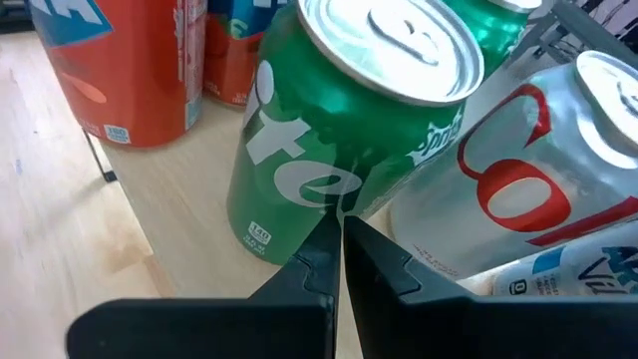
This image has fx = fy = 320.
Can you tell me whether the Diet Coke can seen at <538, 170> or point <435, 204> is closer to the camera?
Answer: the Diet Coke can seen at <538, 170>
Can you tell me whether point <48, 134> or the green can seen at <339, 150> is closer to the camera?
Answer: the green can seen at <339, 150>
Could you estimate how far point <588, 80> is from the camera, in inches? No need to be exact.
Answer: about 4 in
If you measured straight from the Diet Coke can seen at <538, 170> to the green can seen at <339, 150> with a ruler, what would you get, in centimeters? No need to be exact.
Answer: about 8 cm
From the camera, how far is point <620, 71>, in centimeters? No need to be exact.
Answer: about 12 cm
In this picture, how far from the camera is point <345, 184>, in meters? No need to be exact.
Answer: about 0.10 m
